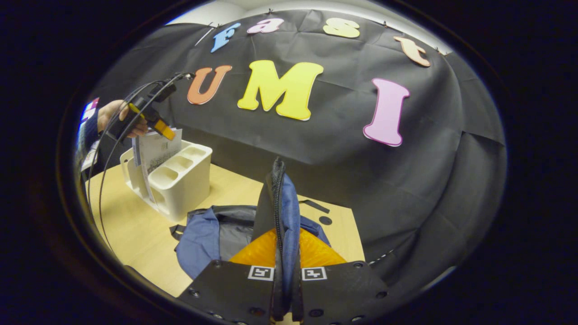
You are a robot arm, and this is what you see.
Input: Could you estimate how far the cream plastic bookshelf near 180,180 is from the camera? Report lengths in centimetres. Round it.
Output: 29
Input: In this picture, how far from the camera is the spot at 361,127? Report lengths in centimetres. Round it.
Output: 46
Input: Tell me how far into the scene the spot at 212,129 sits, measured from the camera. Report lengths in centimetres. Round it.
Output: 65
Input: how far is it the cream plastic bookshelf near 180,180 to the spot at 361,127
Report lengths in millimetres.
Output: 608
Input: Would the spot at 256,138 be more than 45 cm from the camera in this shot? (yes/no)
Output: Yes.
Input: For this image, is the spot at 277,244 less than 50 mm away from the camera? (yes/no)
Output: No.
